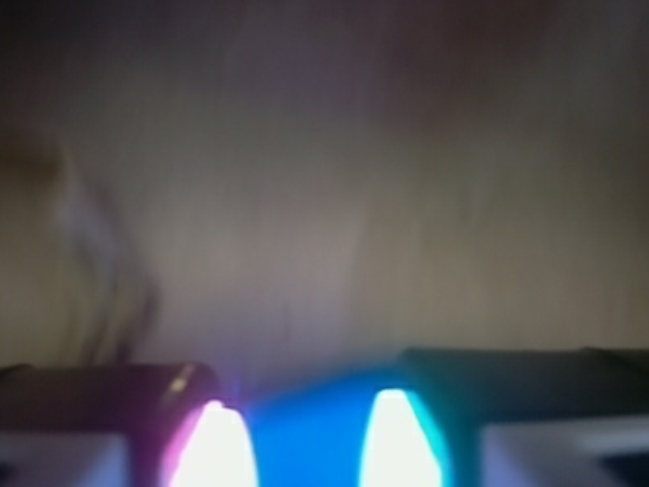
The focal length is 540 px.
Give me the depth of the spot at (x=72, y=282). Answer in a sentence.

It's roughly 7.3 cm from the lens.

Quick one: depth of the spot at (x=143, y=122)? Tell me briefly.

Estimated at 7.7 cm.

How far is the spot at (x=143, y=122) to the spot at (x=622, y=139)? Tell me briefly.

Roughly 8.1 cm in a straight line.

What distance is there between the spot at (x=72, y=282) and the spot at (x=500, y=298)? Answer in a sentence.

They're about 6.6 cm apart.

What is the distance between the spot at (x=319, y=301) and the spot at (x=332, y=326), measured point to point? Tell me briefly.

Somewhere around 0.4 cm.

Depth estimate for the spot at (x=374, y=68), please. Tell me briefly.

Looks like 8.6 cm.

